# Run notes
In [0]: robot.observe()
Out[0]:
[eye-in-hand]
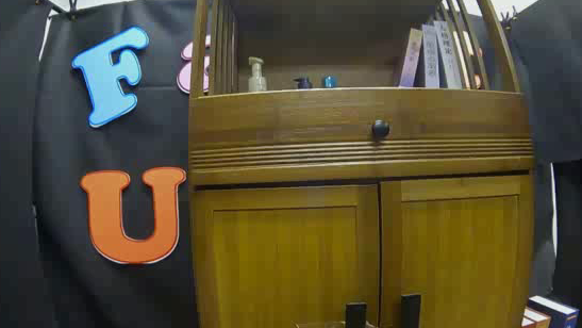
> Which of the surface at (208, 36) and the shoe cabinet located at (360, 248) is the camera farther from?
surface at (208, 36)
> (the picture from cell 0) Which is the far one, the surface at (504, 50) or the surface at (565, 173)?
surface at (565, 173)
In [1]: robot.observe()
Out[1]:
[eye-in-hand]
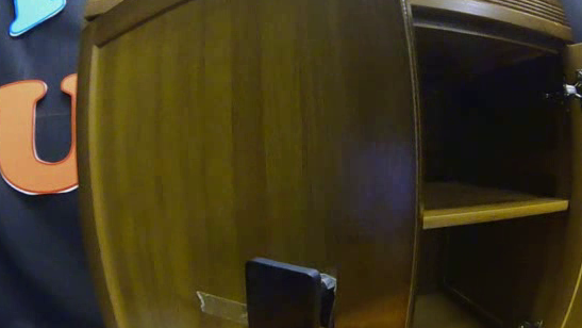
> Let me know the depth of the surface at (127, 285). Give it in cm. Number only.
24.4
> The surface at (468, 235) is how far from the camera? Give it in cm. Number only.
54.7
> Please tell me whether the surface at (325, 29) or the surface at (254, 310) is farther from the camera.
surface at (325, 29)
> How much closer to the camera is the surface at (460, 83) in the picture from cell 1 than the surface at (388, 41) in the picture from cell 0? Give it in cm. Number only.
31.5
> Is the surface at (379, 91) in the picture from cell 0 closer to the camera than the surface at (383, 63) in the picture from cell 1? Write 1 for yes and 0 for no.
0
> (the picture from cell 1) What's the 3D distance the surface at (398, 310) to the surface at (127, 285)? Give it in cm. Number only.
22.2
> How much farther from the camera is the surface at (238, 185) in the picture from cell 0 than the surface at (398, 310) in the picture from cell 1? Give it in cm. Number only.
32.2
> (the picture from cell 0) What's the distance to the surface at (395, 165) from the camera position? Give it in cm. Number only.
43.9
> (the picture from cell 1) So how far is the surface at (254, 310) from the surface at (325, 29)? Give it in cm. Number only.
13.3
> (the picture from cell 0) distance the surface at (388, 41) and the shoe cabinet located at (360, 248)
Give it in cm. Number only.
66.3
